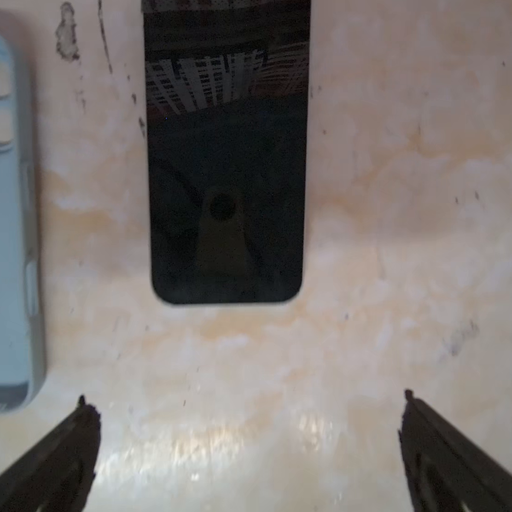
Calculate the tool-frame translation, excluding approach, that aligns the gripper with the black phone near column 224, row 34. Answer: You'd move 0.4 inches left and 4.2 inches up.
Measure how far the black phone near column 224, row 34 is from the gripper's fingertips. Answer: About 5.6 inches from the black phone near column 224, row 34.
